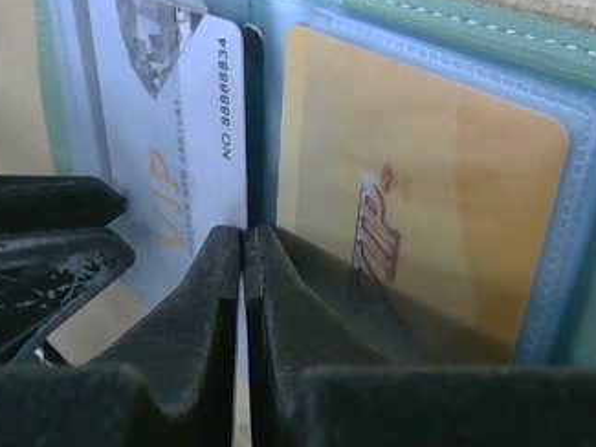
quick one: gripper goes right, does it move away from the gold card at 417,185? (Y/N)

N.

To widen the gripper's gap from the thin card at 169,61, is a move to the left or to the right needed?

Right.

